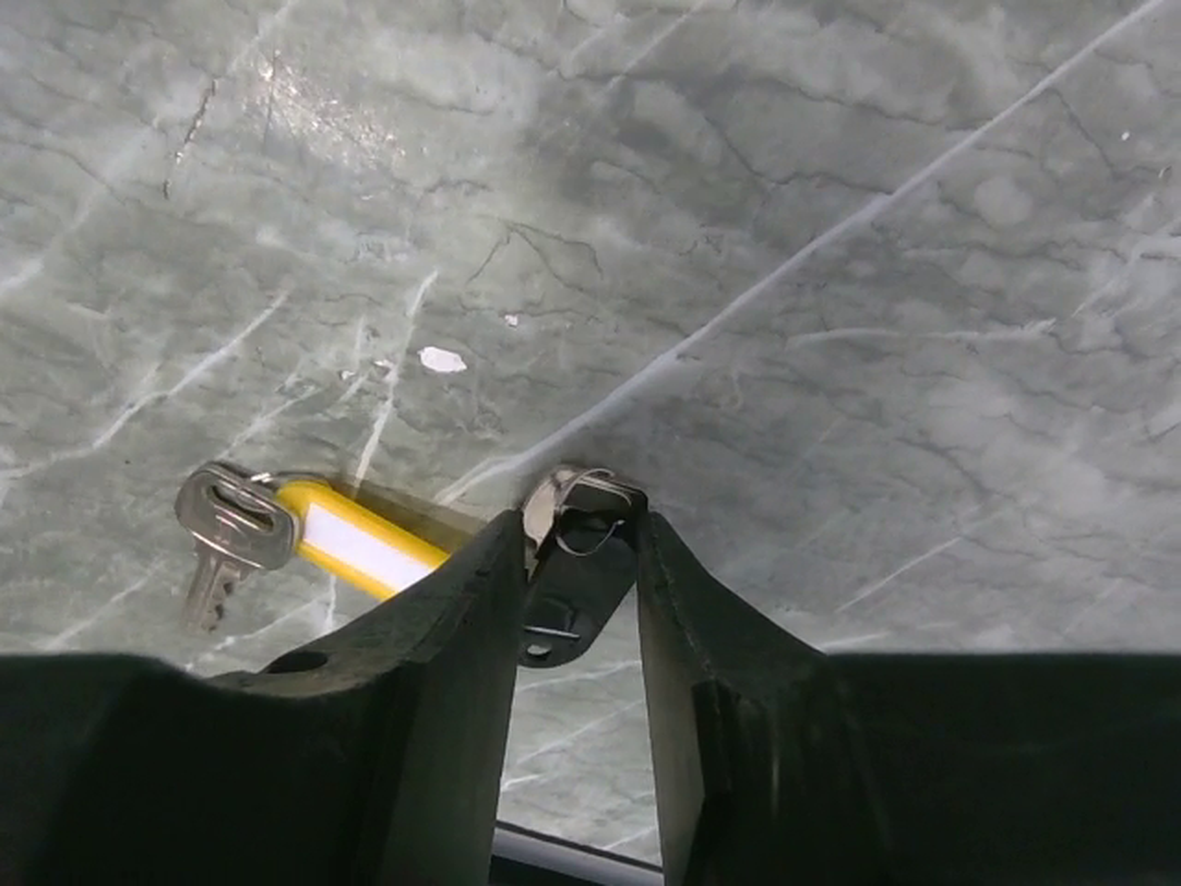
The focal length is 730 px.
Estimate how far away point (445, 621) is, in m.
0.090
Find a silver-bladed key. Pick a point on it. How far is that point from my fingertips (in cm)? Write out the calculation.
Where the fingertips would meet: pixel (578, 529), depth: about 14.9 cm
Silver-bladed key: pixel (235, 517), depth: about 14.7 cm
Forward = object depth - fingertip depth = 14.7 - 14.9 = -0.2 cm
Right of the fingertips: about -7.0 cm
Down from the fingertips: about -0.3 cm
Straight-line distance = sqrt(forward^2 + right^2 + down^2) = sqrt((-0.2)^2 + (-7.0)^2 + (-0.3)^2) = 7.0 cm
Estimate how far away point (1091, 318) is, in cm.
12.8
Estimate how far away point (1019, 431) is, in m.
0.141
